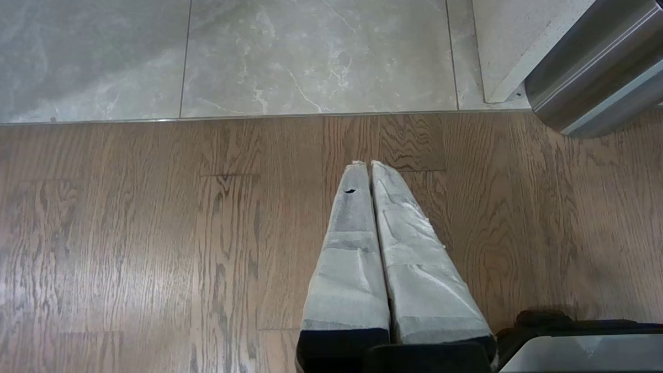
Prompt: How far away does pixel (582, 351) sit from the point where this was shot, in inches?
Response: 17.1

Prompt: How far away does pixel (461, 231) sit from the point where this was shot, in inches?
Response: 28.3

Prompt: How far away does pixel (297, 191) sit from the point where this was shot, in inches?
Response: 29.4

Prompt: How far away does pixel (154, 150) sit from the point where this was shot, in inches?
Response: 30.6

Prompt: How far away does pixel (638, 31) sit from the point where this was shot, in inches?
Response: 20.3

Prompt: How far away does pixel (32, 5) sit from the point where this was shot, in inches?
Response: 34.7

